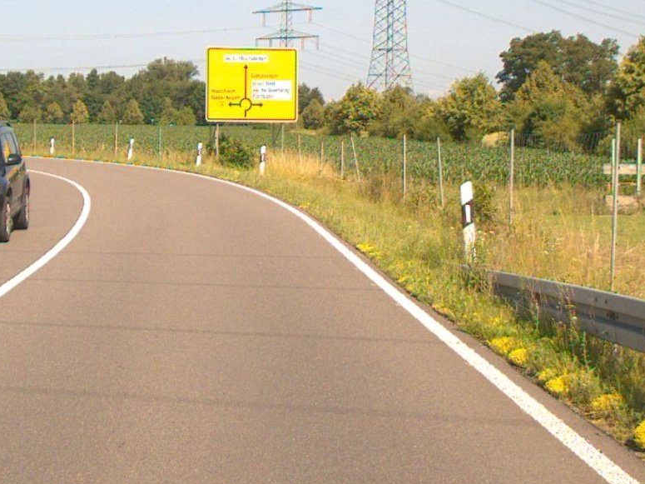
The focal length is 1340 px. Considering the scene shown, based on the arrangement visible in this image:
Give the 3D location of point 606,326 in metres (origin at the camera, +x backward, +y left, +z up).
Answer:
(-9.03, -1.82, -0.52)

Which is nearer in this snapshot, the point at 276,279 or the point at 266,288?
the point at 266,288

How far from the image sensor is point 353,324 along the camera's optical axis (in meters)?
10.8

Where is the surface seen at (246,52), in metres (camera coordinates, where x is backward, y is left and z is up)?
(-49.54, 2.78, 6.66)

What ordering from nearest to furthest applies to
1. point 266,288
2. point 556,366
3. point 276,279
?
point 556,366, point 266,288, point 276,279

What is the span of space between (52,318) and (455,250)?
5.43m

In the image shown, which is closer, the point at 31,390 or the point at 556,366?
the point at 31,390

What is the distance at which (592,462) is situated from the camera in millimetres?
6572

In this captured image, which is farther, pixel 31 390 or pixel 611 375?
pixel 611 375

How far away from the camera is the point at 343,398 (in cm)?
792

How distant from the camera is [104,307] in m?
11.7

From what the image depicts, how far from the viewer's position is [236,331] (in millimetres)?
10540

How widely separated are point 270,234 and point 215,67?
30.3 meters

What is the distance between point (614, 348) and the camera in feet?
30.1

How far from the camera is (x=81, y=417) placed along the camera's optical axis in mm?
7252

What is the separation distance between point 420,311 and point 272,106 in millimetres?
38774

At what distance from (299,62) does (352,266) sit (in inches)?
1400

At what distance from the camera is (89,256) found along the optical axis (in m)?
16.3

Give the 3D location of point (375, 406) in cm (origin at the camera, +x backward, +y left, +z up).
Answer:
(-765, -29, -87)

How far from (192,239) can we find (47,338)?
898 cm

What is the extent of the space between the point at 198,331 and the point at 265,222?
11574 mm

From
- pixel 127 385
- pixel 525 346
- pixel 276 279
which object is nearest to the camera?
pixel 127 385

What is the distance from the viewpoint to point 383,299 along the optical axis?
12.5m
